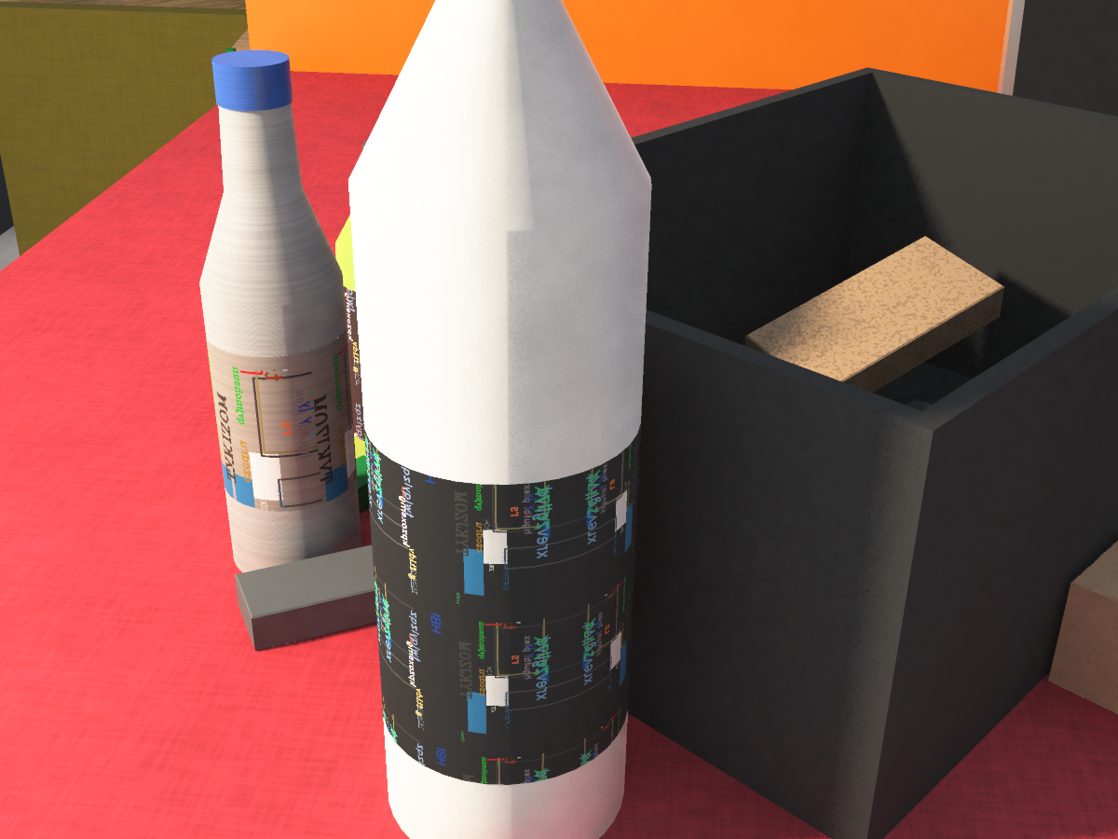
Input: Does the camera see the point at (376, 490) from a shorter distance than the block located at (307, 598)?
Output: Yes
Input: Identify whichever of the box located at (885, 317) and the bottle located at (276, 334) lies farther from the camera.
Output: box
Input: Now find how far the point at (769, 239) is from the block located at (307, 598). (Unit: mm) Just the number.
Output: 344
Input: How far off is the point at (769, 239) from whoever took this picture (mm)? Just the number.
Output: 754
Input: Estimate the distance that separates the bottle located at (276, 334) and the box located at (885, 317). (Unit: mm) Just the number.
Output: 316
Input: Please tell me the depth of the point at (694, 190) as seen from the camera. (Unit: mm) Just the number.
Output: 687
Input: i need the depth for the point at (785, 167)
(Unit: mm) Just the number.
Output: 742
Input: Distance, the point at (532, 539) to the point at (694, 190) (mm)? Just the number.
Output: 340
